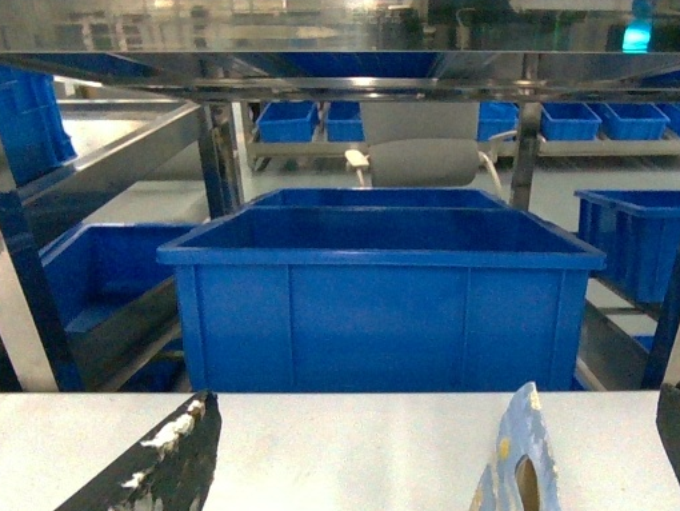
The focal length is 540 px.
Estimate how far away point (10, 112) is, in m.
0.651
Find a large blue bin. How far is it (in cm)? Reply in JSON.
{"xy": [303, 299], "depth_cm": 56.8}
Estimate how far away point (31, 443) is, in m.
0.465
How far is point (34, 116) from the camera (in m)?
0.691
